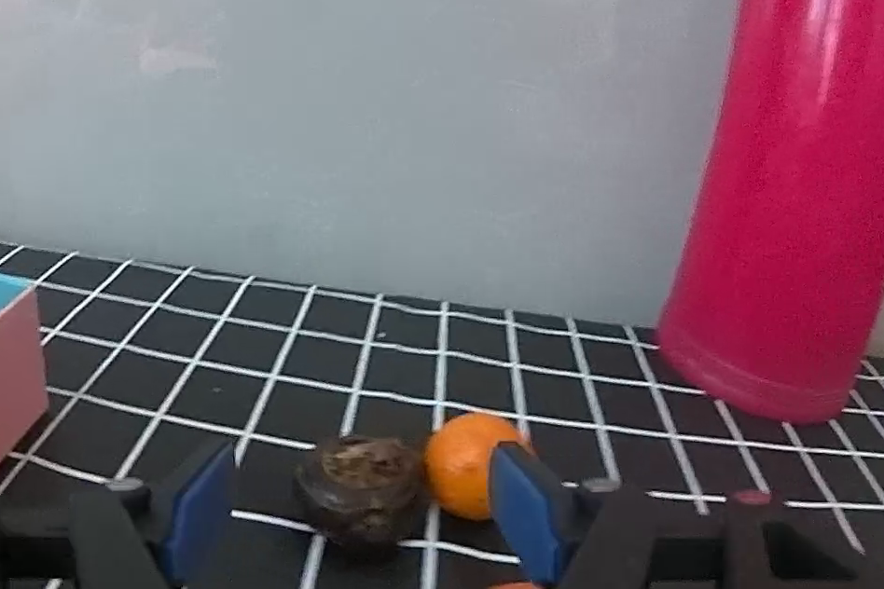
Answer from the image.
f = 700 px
If an outpainting tool extended the scene outward past the tall pink thermos flask, away from the dark wrinkled fruit at <358, 487>, which border would grow, left or right?
right
If the robot kept only the right half of the image, would the tall pink thermos flask still be visible?
yes
